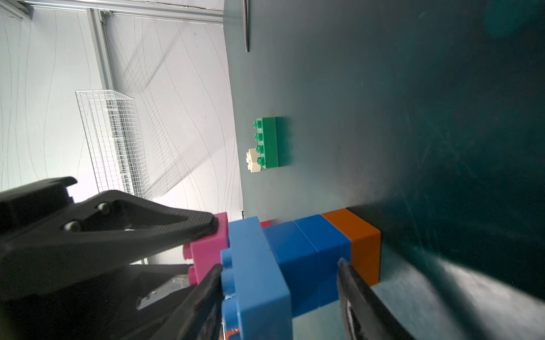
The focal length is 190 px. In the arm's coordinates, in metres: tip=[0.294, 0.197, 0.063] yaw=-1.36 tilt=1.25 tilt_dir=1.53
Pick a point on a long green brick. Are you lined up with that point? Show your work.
Long green brick: at (270, 142)
Going straight down, the gripper lands at: (369, 251)
Error right in the image ≈ -0.165 m
Error up in the image ≈ 0.042 m
Image right, in the arm's axes = (cos(yaw), sin(yaw)) = (cos(-1.36), sin(-1.36)) = (0.209, -0.978)
Image up, in the arm's axes = (-sin(yaw), cos(yaw)) = (0.978, 0.209)
Move = error right · image right + error up · image up = -0.165 · (0.209, -0.978) + 0.042 · (0.978, 0.209) = (0.007, 0.170) m
Goal = tip + move = (0.294, 0.197) + (0.007, 0.170) = (0.301, 0.367) m
Distance to move = √(0.007² + 0.170²) = 0.170 m
Lined up (within 0.02 m)? 0.170 ≥ 0.02, so no
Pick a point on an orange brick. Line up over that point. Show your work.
Orange brick: at (358, 235)
Going straight down, the gripper lands at: (369, 251)
Error right in the image ≈ 0.006 m, ignoring height (the point only appears left of the landing spot because of the viewpoint)
Error up in the image ≈ 0.016 m
Image right, in the arm's axes = (cos(yaw), sin(yaw)) = (cos(-1.36), sin(-1.36)) = (0.209, -0.978)
Image up, in the arm's axes = (-sin(yaw), cos(yaw)) = (0.978, 0.209)
Move = error right · image right + error up · image up = 0.006 · (0.209, -0.978) + 0.016 · (0.978, 0.209) = (0.017, -0.003) m
Goal = tip + move = (0.294, 0.197) + (0.017, -0.003) = (0.311, 0.194) m
Distance to move = √(0.017² + (-0.003)²) = 0.017 m
Already lined up (within 0.02 m)? 0.017 < 0.02, so yes
